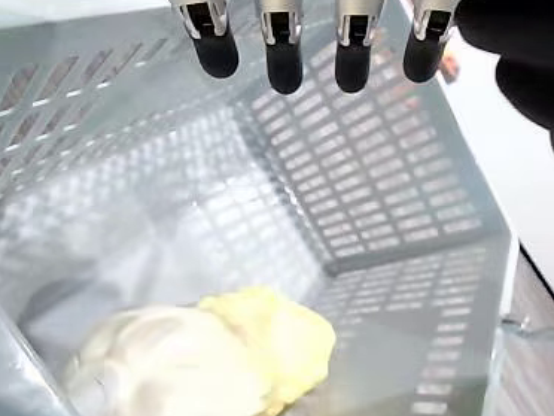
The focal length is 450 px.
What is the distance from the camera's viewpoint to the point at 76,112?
0.937ft

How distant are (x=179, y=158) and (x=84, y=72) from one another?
195 millimetres

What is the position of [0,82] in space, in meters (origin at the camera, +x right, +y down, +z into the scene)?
(-0.111, -0.051, 0.198)

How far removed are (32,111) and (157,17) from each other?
78 mm

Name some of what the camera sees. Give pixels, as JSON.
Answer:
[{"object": "yellow cabbage", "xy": [192, 377]}]

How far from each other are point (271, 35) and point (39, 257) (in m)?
0.27

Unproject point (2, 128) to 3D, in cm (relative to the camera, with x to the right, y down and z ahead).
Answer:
(-13.2, -3.9, 23.8)

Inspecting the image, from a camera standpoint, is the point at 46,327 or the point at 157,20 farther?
the point at 46,327

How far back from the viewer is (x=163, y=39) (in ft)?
0.85

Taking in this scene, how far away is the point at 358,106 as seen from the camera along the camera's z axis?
42.8 cm

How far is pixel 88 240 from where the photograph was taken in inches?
14.50

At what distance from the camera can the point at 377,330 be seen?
37.8cm

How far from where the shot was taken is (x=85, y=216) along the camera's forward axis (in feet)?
1.22

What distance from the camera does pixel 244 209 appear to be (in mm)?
458

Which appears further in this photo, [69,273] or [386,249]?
[386,249]

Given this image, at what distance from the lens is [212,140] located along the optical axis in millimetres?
455

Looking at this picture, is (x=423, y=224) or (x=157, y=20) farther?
(x=423, y=224)

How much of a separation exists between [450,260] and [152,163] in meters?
0.29
